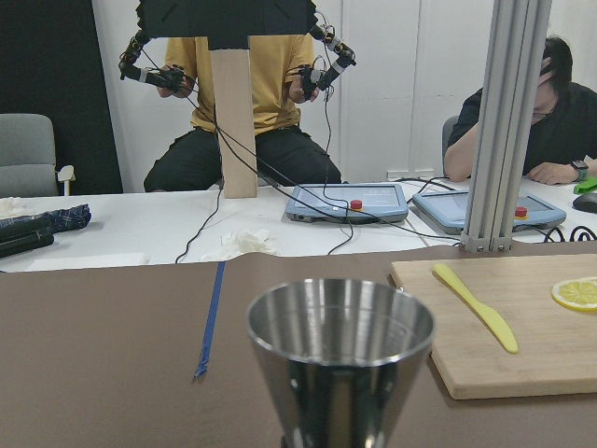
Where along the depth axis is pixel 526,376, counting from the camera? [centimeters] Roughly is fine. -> 39
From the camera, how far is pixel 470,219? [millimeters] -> 629
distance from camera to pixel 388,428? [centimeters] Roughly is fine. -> 12
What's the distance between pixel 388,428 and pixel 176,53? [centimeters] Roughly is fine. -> 166
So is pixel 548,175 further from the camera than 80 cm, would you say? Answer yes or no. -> yes
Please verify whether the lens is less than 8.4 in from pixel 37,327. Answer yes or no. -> no
